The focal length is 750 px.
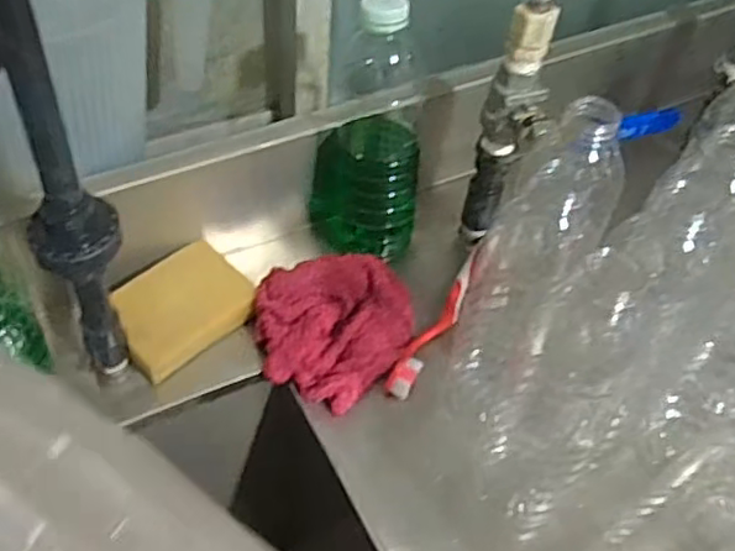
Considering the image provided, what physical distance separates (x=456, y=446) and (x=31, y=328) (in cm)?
30.3

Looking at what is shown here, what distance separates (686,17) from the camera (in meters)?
0.71

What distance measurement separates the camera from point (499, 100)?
0.53 metres

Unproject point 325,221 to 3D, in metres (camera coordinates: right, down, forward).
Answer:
(-0.036, -0.045, 0.632)

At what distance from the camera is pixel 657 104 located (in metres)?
0.76

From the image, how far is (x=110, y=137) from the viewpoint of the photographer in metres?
0.51

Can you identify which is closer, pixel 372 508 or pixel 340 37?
pixel 372 508

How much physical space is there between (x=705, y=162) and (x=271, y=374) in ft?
1.00

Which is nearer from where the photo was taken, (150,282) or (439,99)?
(150,282)

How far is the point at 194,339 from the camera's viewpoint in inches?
21.41

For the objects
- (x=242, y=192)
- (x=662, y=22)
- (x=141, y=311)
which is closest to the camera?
(x=141, y=311)

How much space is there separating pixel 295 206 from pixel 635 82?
357mm

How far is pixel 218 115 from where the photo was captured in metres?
0.68

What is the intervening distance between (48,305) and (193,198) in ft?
0.46

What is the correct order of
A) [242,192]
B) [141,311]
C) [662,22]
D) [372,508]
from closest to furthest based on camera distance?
[372,508], [141,311], [242,192], [662,22]

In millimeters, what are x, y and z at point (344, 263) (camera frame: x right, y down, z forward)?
(-18, -9, 570)

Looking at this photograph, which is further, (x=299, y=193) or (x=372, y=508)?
(x=299, y=193)

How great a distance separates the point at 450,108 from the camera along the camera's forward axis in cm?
63.5

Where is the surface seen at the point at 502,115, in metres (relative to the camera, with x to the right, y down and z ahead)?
(0.092, -0.111, 0.530)

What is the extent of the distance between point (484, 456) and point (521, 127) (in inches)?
8.73

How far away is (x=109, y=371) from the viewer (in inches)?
20.56

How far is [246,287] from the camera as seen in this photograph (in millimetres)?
576

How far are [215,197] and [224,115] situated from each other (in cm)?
11.2
